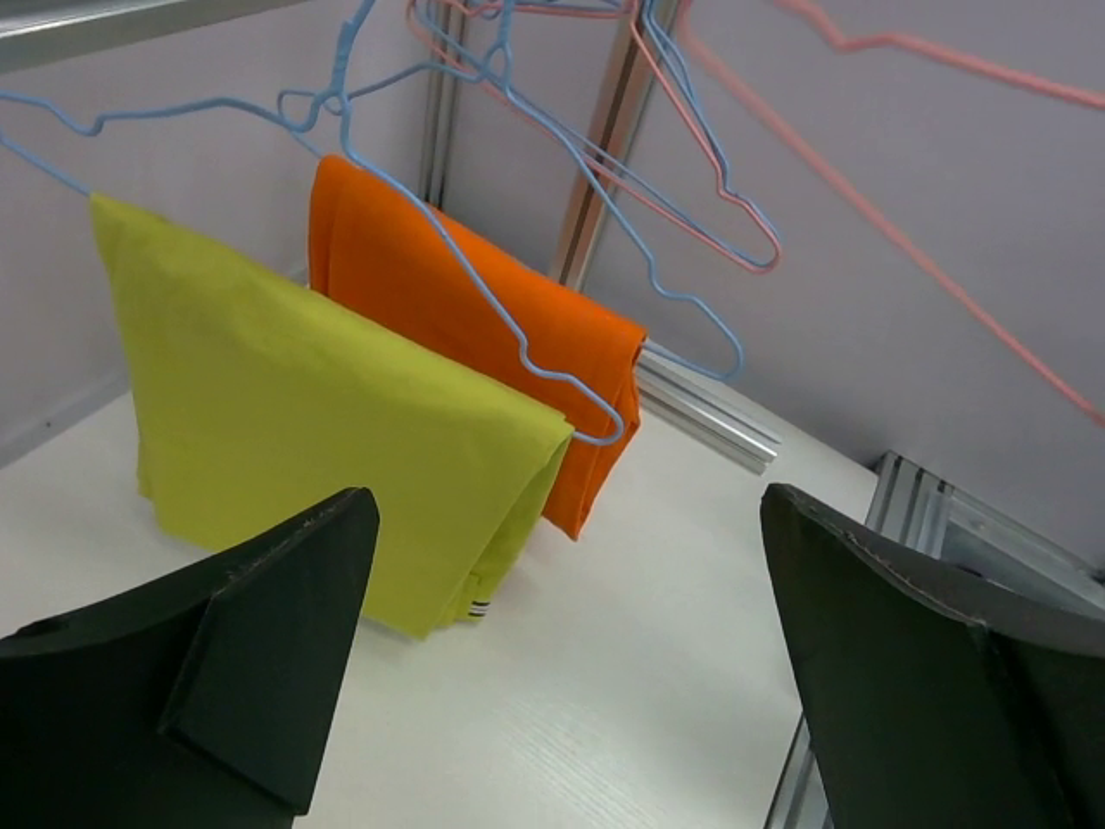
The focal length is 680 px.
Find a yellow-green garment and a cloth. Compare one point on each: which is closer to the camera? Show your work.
Yellow-green garment: at (278, 401), depth ≈ 41.9 cm
Cloth: at (382, 259), depth ≈ 49.6 cm
Compare the depths: 41.9 < 49.6
Closer to the camera: yellow-green garment
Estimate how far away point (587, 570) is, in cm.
65.7
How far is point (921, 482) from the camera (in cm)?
84.2
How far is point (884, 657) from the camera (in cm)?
9.1
